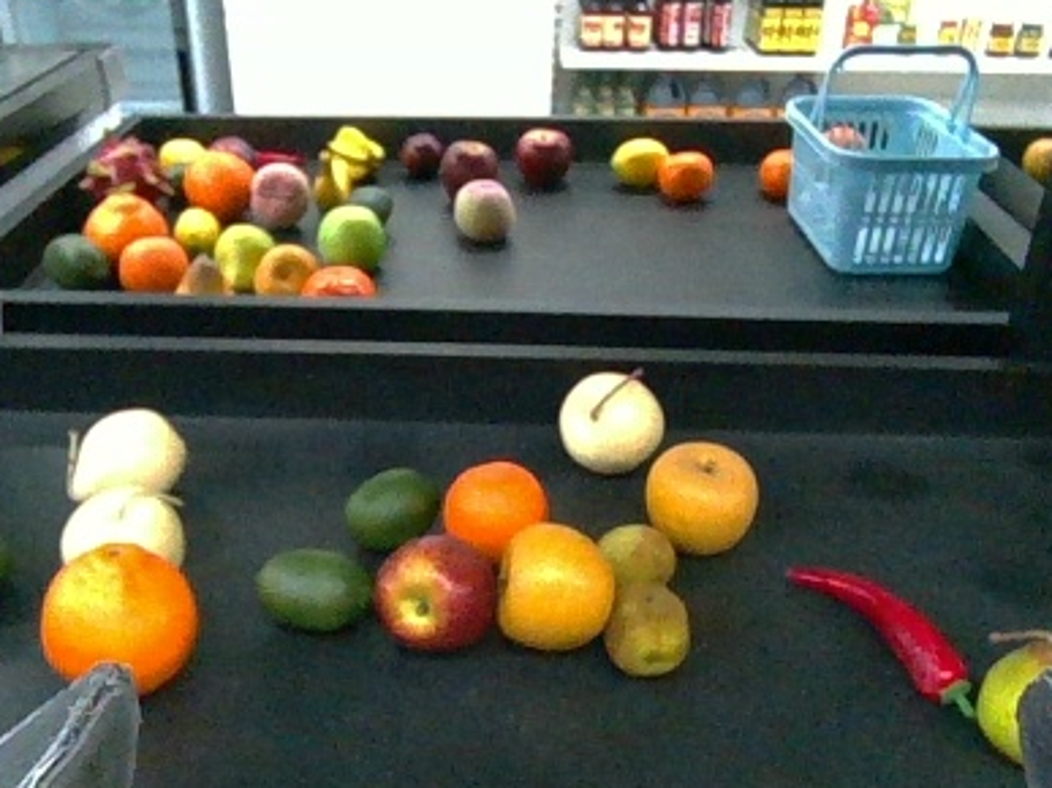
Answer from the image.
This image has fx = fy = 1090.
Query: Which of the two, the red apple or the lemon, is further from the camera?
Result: The lemon
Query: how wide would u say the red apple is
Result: 8.0 centimetres
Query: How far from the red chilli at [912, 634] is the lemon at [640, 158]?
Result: 103.4 centimetres
